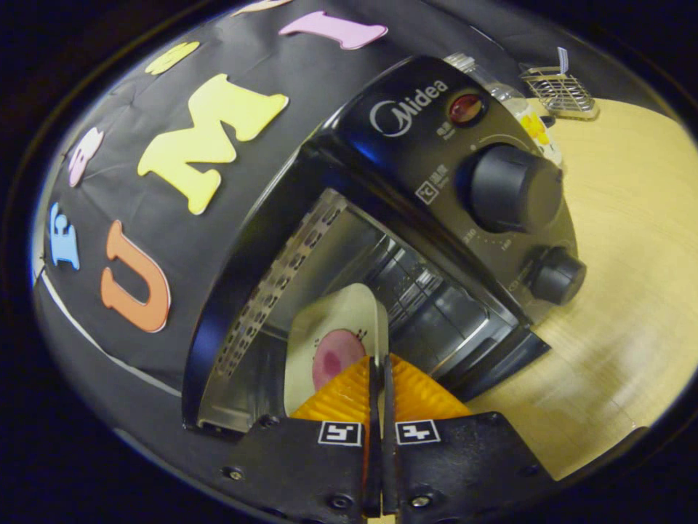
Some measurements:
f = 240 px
Q: distance from camera to the point at (474, 235)?
A: 73 mm
Q: In terms of depth, which comes first from the camera: the point at (542, 354) or the point at (475, 140)?
A: The point at (475, 140)
Q: Which has the lower depth value, the point at (264, 124) or the point at (480, 162)?
A: The point at (480, 162)
Q: Quick one: depth of the point at (368, 164)?
A: 58 mm
